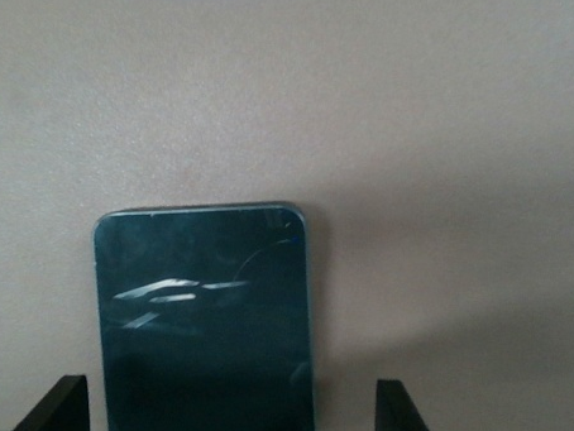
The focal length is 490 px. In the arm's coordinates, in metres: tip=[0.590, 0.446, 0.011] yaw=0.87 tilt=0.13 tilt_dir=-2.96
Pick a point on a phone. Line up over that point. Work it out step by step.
Phone: at (205, 325)
Spot straight below the gripper: (238, 387)
Gap right in the image ≈ -0.011 m
Gap up in the image ≈ 0.021 m
Image right, in the arm's axes = (cos(yaw), sin(yaw)) = (cos(0.87), sin(0.87)) = (0.645, 0.764)
Image up, in the arm's axes = (-sin(yaw), cos(yaw)) = (-0.764, 0.645)
Move = gap right × image right + gap up × image up = -0.011 × (0.645, 0.764) + 0.021 × (-0.764, 0.645) = (-0.023, 0.005) m
Goal = tip + move = (0.590, 0.446) + (-0.023, 0.005) = (0.567, 0.451) m
Length of the move = √((-0.023)² + 0.005²) = 0.024 m
Lined up before the move (within 0.02 m)? 0.024 ≥ 0.02, so no
